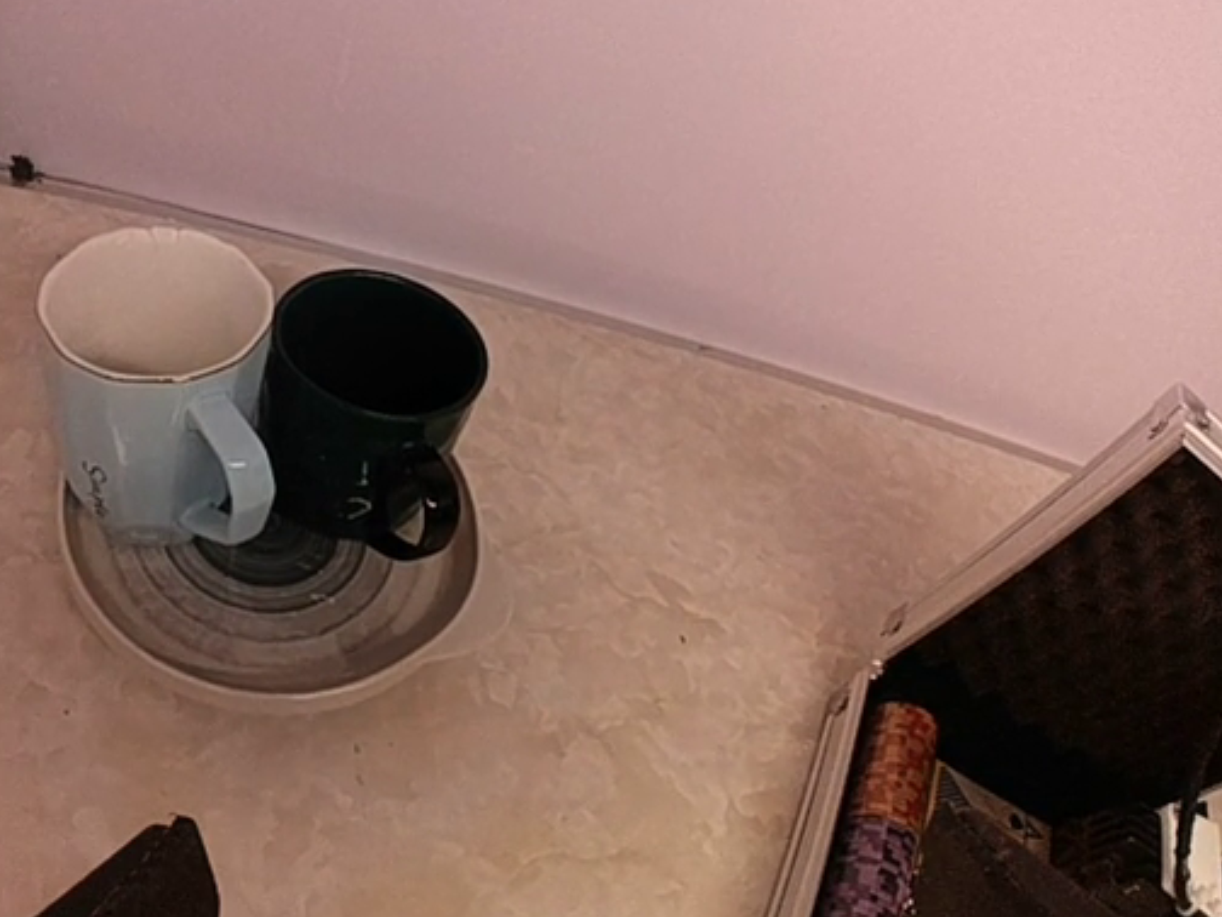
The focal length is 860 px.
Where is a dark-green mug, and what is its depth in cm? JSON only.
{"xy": [379, 365], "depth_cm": 37.2}
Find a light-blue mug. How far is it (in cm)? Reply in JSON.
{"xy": [156, 316], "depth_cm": 29.8}
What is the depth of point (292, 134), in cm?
47.7
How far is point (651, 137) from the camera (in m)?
0.48
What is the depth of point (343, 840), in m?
0.29
